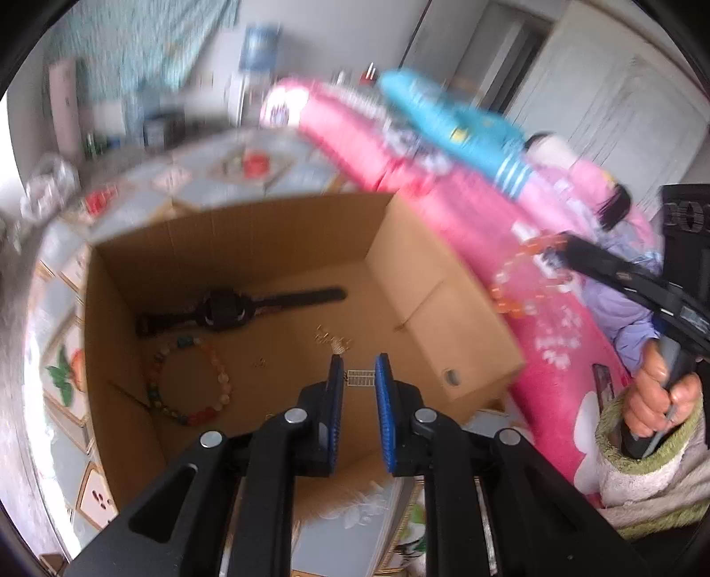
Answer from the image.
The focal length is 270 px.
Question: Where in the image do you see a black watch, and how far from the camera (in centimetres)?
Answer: (226,306), 24 centimeters

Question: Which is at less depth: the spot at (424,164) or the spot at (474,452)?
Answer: The spot at (474,452)

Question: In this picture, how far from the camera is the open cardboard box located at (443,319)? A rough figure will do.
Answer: Roughly 26 centimeters

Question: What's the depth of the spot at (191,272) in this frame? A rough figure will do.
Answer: Roughly 22 centimeters

